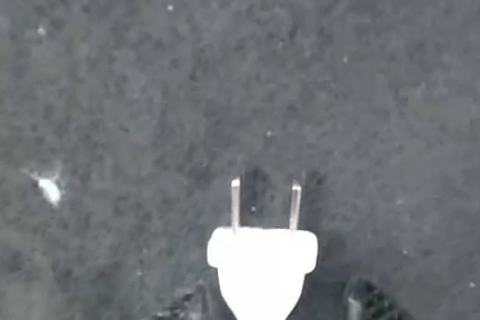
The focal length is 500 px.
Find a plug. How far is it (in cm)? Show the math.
Location: (263, 265)
Endpoints: (206, 253), (301, 289)
Size in pixels = √((301 − 206)² + (289 − 253)²) = 102 px
Actual size ≈ 2.3 cm
Depth = focal length × actual size / size in pixels = 500 × 2.3 / 102 = 11.3 cm
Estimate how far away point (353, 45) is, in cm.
10.1
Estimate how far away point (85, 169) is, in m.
0.111
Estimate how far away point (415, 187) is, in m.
0.114
